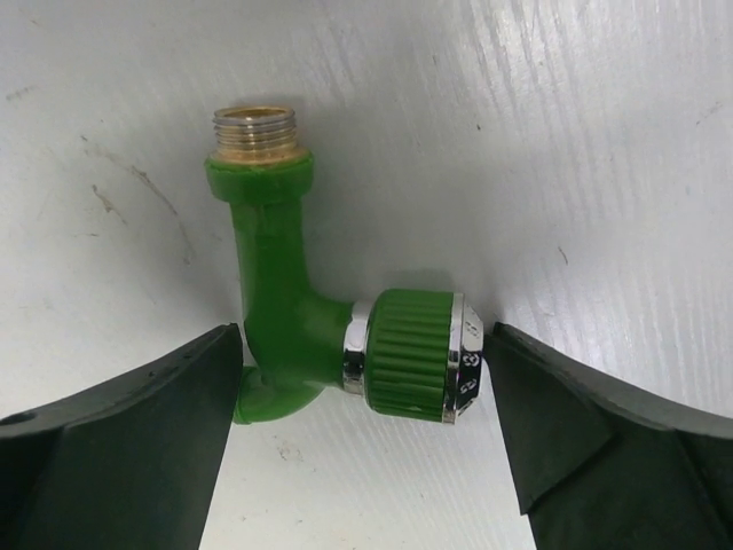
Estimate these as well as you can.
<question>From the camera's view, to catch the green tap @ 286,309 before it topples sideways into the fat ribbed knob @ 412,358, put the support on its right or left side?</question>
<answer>right</answer>
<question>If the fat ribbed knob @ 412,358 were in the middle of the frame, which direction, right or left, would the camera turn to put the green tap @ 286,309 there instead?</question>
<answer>left</answer>
